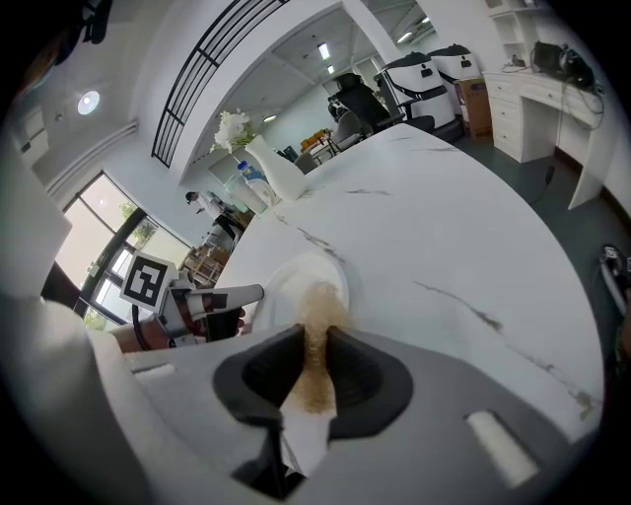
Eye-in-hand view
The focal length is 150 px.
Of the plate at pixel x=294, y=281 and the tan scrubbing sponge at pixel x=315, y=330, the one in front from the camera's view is the tan scrubbing sponge.
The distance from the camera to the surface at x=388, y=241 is 0.160 m.
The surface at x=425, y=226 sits 0.141 m from the camera.
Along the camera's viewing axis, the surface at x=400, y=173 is 0.218 m out.
